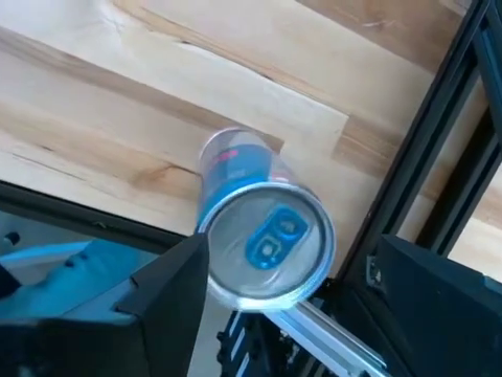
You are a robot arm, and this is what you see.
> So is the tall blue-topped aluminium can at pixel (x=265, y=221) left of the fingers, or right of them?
Left, I think.
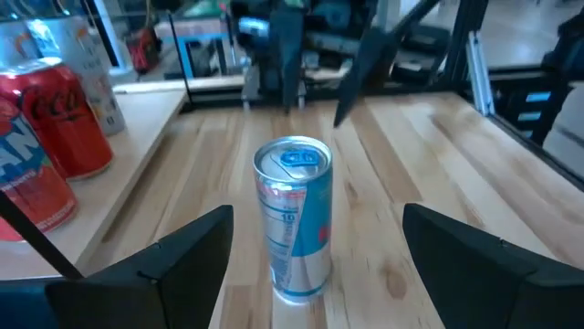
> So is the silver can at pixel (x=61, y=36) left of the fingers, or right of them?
Left, I think.
